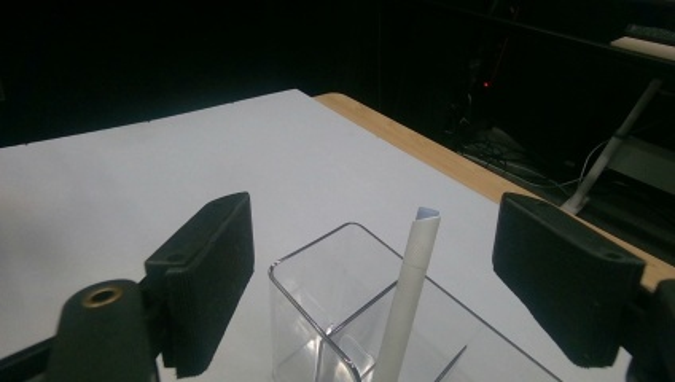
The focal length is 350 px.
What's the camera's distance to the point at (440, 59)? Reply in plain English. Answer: Estimated at 1.51 meters.
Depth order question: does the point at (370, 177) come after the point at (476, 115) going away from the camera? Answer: No
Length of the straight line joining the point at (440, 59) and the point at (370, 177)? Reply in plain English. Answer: 1.29 meters or so.
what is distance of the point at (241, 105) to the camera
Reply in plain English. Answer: Close to 0.55 meters.
